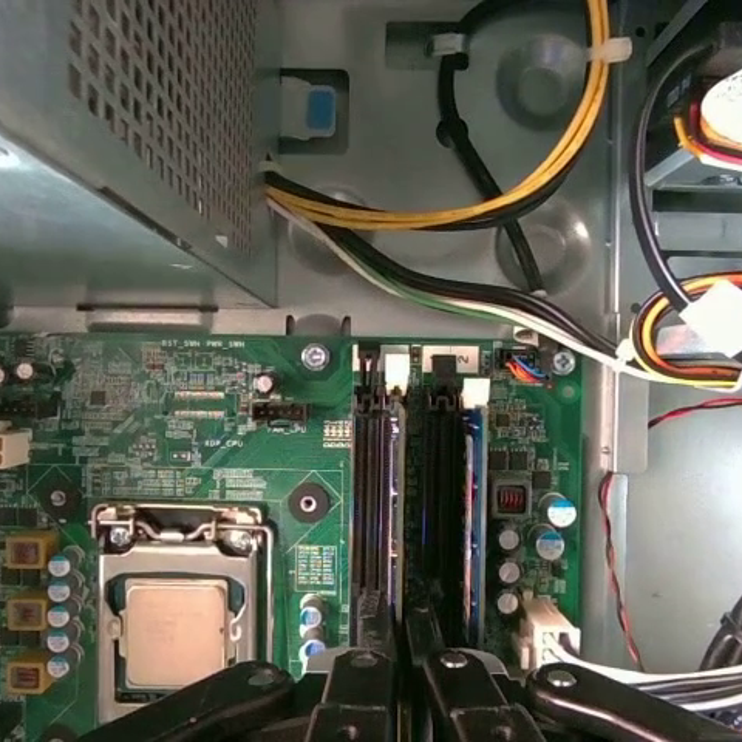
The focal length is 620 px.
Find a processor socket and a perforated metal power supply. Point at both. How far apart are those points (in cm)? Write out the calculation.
Processor socket: at (176, 620), depth ≈ 17.8 cm
Perforated metal power supply: at (68, 139), depth ≈ 5.9 cm
Difference in the image plane ≈ 9.7 cm
Depth difference = 17.8 - 5.9 = 11.9 cm
Total distance = √(difference in the image plane² + depth difference²) = √(9.7² + 11.9²) = 15.4 cm
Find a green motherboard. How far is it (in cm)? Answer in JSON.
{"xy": [176, 402], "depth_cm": 18.3}
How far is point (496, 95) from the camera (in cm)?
19.0
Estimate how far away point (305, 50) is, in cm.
19.1
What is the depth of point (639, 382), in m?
0.18
